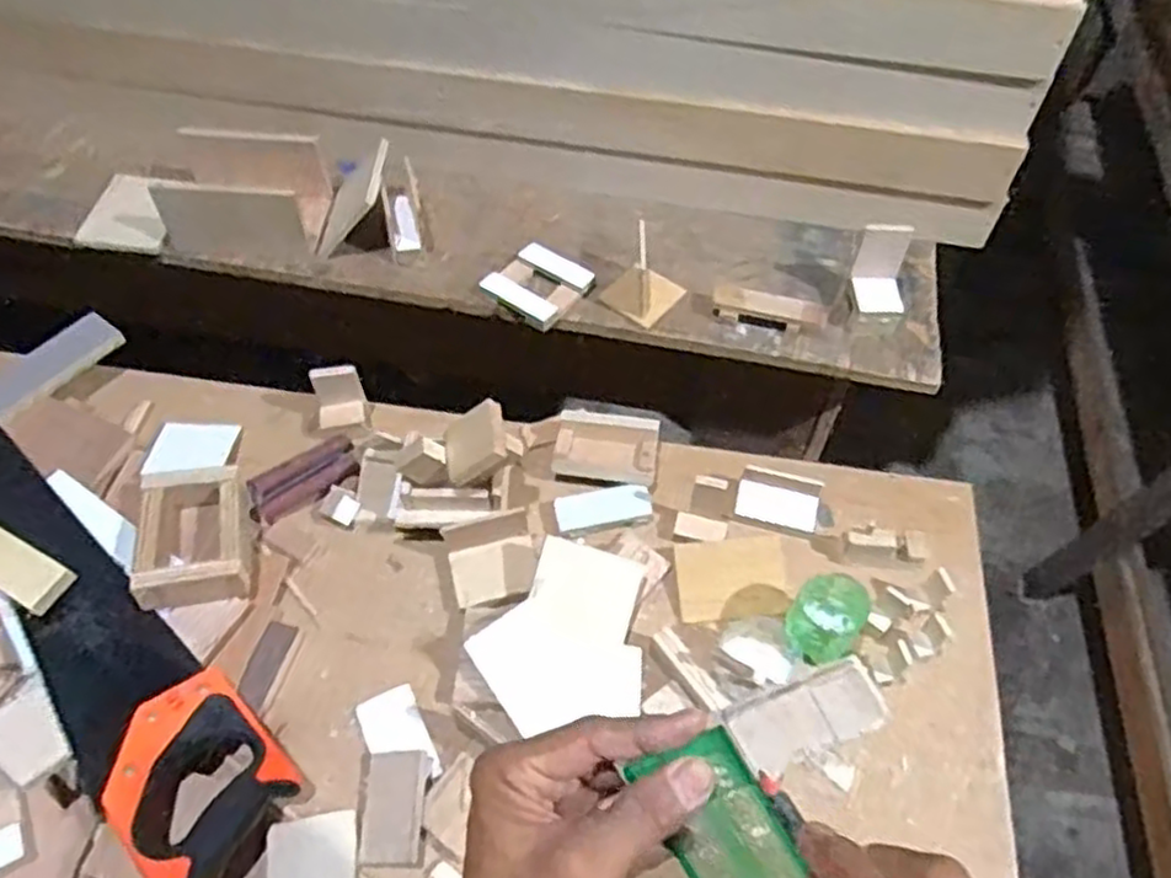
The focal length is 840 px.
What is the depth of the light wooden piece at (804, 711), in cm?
31.9
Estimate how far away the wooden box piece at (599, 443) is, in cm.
82.1
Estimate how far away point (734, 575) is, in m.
0.751
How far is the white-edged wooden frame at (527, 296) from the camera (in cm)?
93.1
